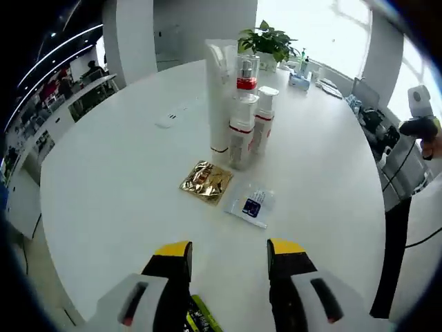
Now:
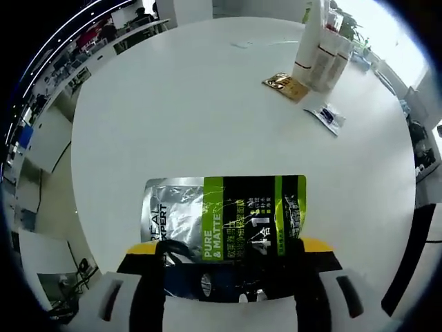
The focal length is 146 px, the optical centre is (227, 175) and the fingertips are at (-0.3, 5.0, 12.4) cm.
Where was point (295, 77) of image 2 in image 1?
[216, 162]
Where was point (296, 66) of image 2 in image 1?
[212, 151]
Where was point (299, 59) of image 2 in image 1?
[213, 144]
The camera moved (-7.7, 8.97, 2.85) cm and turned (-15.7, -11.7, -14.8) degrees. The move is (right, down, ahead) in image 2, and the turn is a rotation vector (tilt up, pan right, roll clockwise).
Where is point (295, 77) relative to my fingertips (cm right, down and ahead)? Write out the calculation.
Match in image 1: (216, 162)
Lens distortion: too large to triangulate
Estimated depth ≈ 19.0 cm
Right of the camera ≈ 11.8 cm
Down from the camera ≈ -16.8 cm
From the fingertips = (right, down, depth) − fingertips = (11.8, -16.8, 19.0) − (-0.3, 5.0, 12.4) = (12.1, -21.8, 6.6) cm
Would closing now pinch that exact spot? no
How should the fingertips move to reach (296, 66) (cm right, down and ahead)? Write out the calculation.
Match in image 1: (212, 151)
Lens distortion: too large to triangulate
Estimated depth ≈ 17.0 cm
Right of the camera ≈ 11.4 cm
Down from the camera ≈ -18.0 cm
From the fingertips = (right, down, depth) − fingertips = (11.4, -18.0, 17.0) − (-0.3, 5.0, 12.4) = (11.7, -23.0, 4.6) cm
Would closing now pinch that exact spot? no
